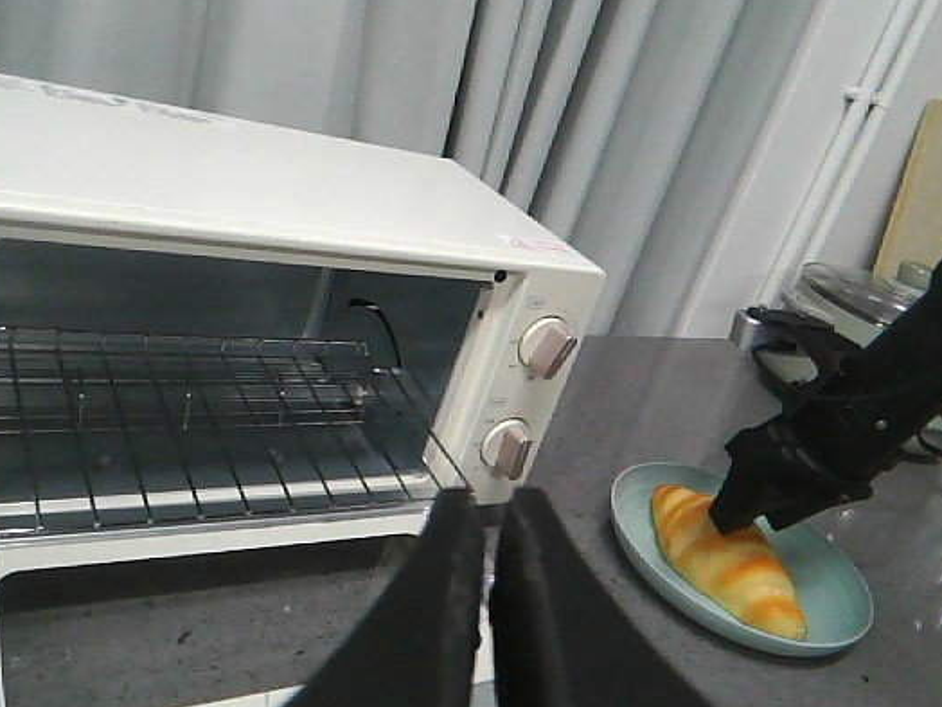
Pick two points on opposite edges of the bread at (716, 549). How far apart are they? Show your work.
Physical size ≈ 13.4 cm
Opposite edges: (651, 501), (804, 614)
Size in pixels = √((804 - 651)² + (614 - 501)²) = 190 px
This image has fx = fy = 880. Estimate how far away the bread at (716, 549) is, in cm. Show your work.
Depth = focal length × physical size / size in pixels = 880 × 13.4 / 190 = 62.1 cm
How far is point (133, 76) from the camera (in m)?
0.647
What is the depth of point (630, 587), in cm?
60.5
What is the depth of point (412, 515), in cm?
53.3
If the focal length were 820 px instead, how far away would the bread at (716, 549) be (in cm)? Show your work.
Depth = focal length × physical size / size in pixels = 820 × 13.4 / 190 = 57.8 cm
